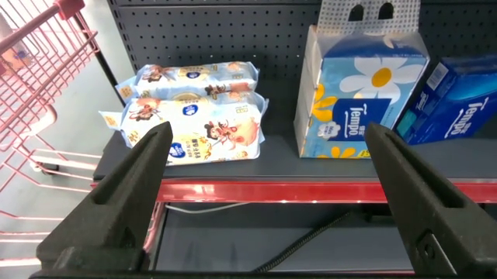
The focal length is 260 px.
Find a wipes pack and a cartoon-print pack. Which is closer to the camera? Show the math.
Wipes pack: at (366, 56), depth ≈ 31.6 cm
Cartoon-print pack: at (214, 123), depth ≈ 38.2 cm
Comparison: 31.6 < 38.2
Closer: wipes pack
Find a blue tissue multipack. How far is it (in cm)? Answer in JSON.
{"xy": [454, 105], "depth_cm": 41.7}
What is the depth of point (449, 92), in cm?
39.4
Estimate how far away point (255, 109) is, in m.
0.394
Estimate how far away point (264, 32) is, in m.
0.543
